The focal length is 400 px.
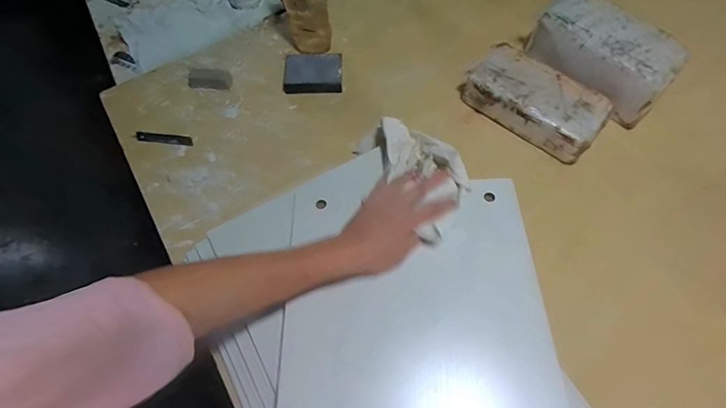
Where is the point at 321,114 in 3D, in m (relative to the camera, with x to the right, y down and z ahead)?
(-0.070, -0.152, 0.683)

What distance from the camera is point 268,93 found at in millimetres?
700

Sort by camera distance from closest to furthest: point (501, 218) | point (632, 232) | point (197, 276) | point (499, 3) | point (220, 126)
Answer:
1. point (197, 276)
2. point (501, 218)
3. point (632, 232)
4. point (220, 126)
5. point (499, 3)

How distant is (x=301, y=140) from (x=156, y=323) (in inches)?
15.65

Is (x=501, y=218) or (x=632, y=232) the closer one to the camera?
(x=501, y=218)

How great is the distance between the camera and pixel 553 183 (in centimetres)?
61.6

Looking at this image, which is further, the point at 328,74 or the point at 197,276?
the point at 328,74

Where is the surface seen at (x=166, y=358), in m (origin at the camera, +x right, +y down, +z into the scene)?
(-0.154, 0.121, 0.316)

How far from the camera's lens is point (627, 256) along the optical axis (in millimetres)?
583

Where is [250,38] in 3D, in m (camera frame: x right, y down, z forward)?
(-0.210, -0.308, 0.750)

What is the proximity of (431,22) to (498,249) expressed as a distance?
466mm

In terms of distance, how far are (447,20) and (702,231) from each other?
541mm

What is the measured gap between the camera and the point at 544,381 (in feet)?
1.608

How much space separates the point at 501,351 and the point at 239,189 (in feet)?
1.439

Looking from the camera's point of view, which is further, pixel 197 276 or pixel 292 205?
pixel 292 205

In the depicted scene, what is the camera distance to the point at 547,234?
58.0 cm

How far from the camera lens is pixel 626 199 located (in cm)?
62.4

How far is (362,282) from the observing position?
0.497 m

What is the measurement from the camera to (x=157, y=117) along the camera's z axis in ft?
2.266

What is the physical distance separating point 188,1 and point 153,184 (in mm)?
401

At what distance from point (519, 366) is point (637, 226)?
29.6 centimetres

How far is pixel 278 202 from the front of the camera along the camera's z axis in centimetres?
56.8

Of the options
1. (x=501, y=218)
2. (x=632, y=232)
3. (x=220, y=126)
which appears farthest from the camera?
(x=220, y=126)
